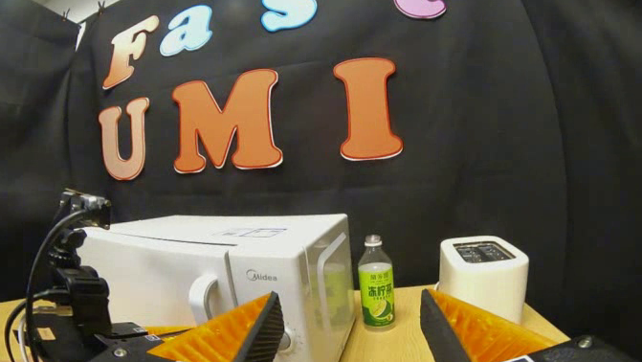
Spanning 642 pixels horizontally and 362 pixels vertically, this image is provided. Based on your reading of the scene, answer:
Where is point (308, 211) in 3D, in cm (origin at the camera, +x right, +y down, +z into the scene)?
(-3.2, 8.8, 77.8)

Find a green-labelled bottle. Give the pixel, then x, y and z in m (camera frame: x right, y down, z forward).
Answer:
(376, 283), at (0.091, 0.200, 0.483)

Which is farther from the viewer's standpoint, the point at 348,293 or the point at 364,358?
the point at 348,293

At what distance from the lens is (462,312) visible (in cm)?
11.8

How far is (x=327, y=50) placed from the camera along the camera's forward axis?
75.6 cm

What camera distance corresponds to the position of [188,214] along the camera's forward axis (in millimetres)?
854

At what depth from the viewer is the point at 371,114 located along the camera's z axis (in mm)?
738

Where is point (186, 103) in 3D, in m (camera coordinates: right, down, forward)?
(-0.418, -0.258, 0.840)

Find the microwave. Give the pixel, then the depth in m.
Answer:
[230,277], 0.303 m

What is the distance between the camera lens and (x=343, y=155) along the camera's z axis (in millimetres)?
754

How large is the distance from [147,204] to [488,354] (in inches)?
40.20

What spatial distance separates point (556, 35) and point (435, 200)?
644mm

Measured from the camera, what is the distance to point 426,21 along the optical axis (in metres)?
0.706

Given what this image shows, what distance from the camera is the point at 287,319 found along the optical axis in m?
0.284

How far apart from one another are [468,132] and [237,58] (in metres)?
0.687

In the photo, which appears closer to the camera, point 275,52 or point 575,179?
point 575,179

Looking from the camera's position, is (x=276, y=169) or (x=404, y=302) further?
(x=276, y=169)

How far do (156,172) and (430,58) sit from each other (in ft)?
2.949

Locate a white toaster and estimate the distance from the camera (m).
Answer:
(483, 274), 0.358 m

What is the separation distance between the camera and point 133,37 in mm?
904
